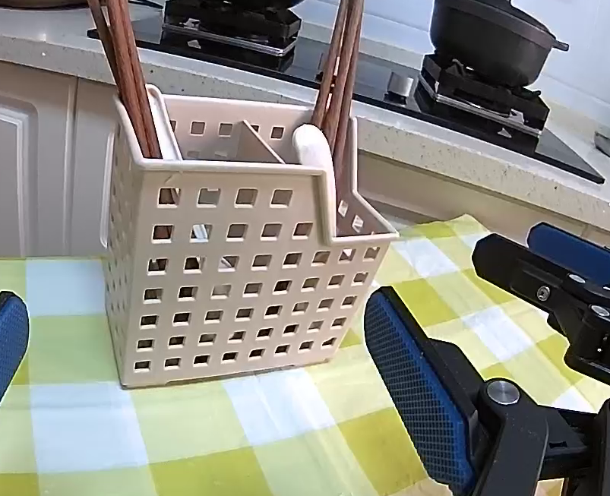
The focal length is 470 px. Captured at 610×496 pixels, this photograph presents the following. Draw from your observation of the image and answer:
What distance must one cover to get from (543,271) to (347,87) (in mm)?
173

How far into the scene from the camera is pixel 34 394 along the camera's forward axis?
0.22 m

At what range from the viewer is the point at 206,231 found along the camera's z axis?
7.98 inches

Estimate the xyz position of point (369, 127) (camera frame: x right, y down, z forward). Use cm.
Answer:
(7.6, -13.2, 51.6)

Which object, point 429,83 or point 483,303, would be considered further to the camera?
point 429,83

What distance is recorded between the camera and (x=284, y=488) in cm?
22.6

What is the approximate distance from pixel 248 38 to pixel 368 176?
324 millimetres

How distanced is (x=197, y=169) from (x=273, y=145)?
109 mm

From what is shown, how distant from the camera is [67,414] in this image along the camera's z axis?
0.714 ft

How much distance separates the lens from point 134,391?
0.809ft

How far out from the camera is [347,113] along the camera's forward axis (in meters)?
0.28

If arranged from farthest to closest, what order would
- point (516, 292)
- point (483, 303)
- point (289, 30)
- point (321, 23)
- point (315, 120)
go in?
point (321, 23), point (289, 30), point (483, 303), point (315, 120), point (516, 292)

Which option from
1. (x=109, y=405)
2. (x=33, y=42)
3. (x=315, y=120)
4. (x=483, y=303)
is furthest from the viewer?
(x=33, y=42)

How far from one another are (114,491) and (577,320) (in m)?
0.21

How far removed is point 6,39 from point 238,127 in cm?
47.7

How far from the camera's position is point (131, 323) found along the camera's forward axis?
0.21 m

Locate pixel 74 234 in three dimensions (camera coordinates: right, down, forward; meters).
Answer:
(-0.360, -0.015, 0.674)

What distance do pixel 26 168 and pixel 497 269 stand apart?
68.5 centimetres

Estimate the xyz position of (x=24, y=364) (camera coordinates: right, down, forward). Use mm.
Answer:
(-156, 74, 230)

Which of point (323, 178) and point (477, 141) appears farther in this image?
point (477, 141)

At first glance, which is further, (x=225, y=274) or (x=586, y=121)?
(x=586, y=121)

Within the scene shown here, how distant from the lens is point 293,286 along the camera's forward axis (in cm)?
24.7

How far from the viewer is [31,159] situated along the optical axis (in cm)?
61.4
